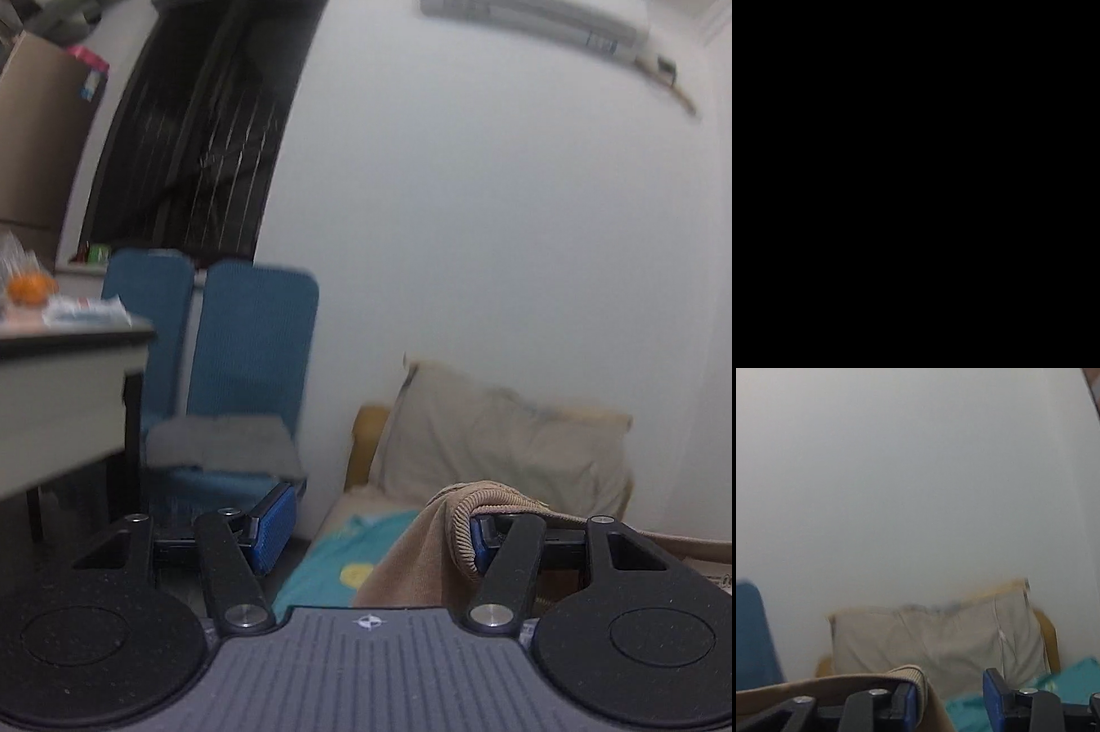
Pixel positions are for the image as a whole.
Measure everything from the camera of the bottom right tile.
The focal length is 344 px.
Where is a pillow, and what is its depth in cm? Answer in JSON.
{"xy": [940, 636], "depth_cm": 107.4}
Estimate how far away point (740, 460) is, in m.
1.16
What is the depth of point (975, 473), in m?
1.22
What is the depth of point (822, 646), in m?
1.22
